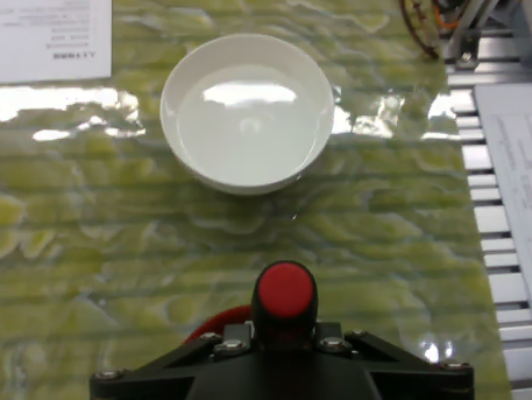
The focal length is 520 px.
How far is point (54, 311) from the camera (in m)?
0.536
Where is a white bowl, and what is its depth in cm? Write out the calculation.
Pixel: (247, 100)
Opposite edges: (189, 54), (304, 168)
Size in pixels = √((304 − 189)² + (168 − 54)²) = 162 px
Real size ≈ 17.6 cm
Depth = focal length × real size ÷ size in pixels = 520 × 17.6 ÷ 162 = 56.5 cm
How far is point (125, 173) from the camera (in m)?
0.599
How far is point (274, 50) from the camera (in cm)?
59.4
